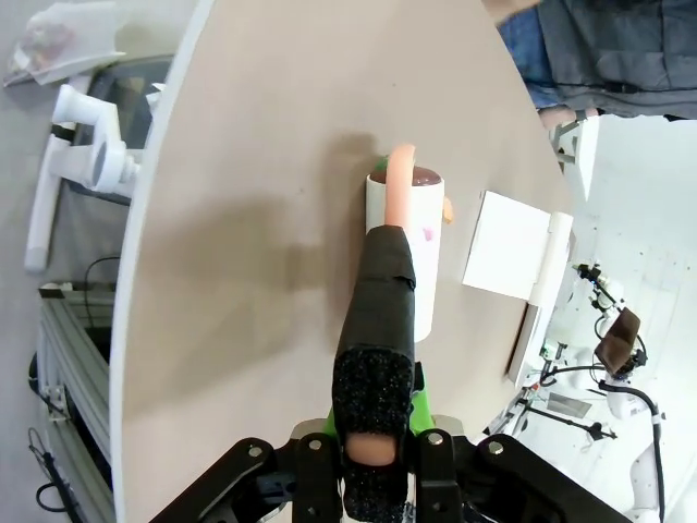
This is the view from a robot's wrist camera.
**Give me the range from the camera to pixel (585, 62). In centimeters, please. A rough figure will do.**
about 57 cm

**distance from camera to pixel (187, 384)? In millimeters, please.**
about 169 mm

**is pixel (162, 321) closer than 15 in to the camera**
yes

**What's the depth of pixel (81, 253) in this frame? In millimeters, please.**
about 793 mm

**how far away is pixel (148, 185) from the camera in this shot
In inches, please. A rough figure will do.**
about 5 in

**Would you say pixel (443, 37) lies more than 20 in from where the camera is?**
no

